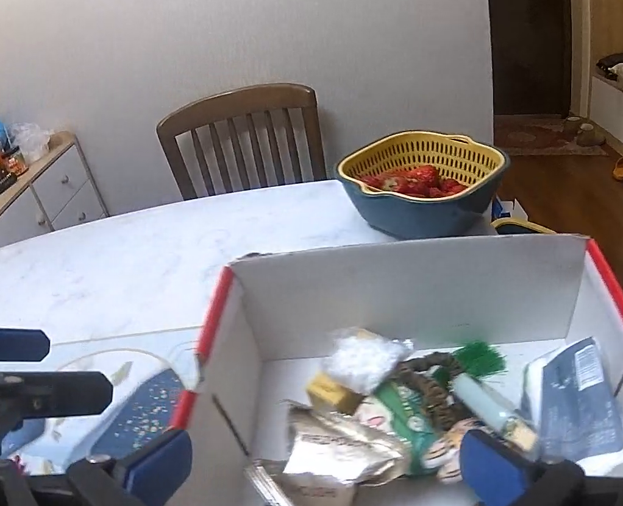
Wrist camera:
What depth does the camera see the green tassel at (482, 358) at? 34.7 cm
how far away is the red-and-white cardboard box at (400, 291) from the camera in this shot 34.6 cm
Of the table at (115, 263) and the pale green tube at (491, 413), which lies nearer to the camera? the pale green tube
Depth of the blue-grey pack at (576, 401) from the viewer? 24.1 cm
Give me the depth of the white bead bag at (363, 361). 31.2 cm
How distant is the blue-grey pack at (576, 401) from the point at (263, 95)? 113.0 cm
